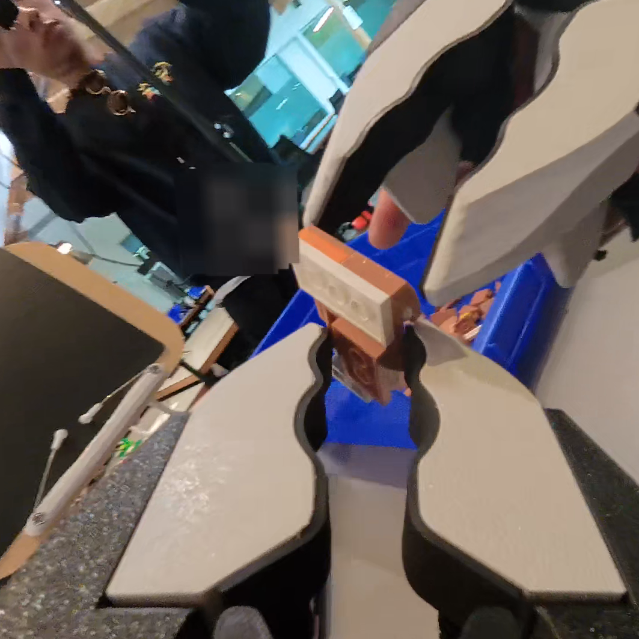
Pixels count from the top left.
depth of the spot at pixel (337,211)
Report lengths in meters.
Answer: 0.135
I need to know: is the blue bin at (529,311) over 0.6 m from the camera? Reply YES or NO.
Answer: NO
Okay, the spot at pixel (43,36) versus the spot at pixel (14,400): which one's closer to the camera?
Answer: spot at pixel (14,400)
